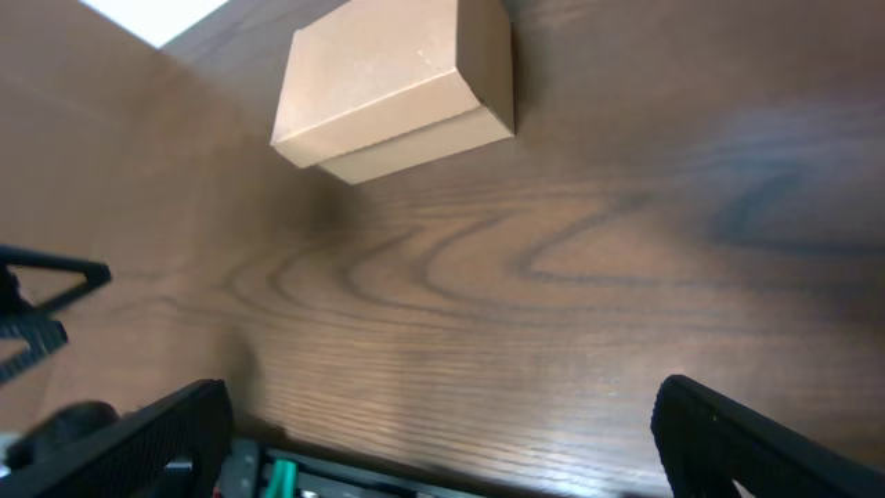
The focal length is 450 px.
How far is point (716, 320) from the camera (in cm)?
27.0
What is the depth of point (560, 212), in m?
0.346
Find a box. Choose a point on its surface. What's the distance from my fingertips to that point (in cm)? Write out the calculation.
Where the fingertips would meet: at (437, 411), depth: about 9.5 cm
Box: at (397, 91), depth: about 33.2 cm
Ahead = object depth - fingertip depth = 33.2 - 9.5 = 23.7 cm
Right of the fingertips: about -3.0 cm
Down from the fingertips: about -15.0 cm
Distance = sqrt(ahead^2 + right^2 + down^2) = sqrt(23.7^2 + (-3.0)^2 + (-15.0)^2) = 28.2 cm
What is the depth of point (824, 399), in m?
0.233
